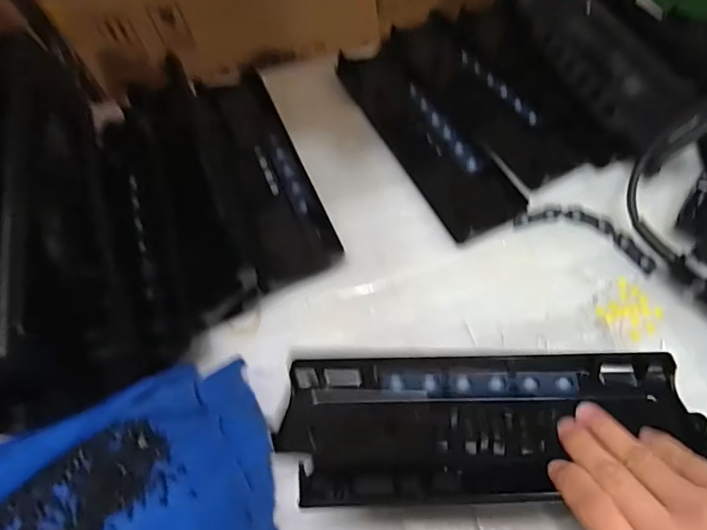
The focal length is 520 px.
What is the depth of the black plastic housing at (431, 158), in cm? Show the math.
Edges: (370, 57), (494, 228)
Physical size ~ 19.3 cm
Size in pixels = sqrt((494 - 370)**2 + (228 - 57)**2) = 211 px
Depth = focal length * physical size / size in pixels = 520 * 19.3 / 211 = 47.6 cm
